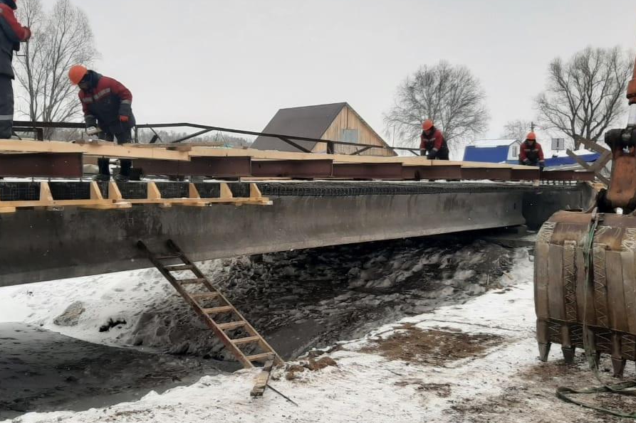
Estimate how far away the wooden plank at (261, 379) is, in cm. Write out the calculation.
Opposite edges: (272, 362), (250, 396)
True size ≈ 39.7 cm
Size in the image = √((272 - 250)² + (396 - 362)²) = 40 px
Focal length ≈ 610 px
Distance = focal length × true size / size in the image = 610 × 39.7 / 40 = 605.4 cm
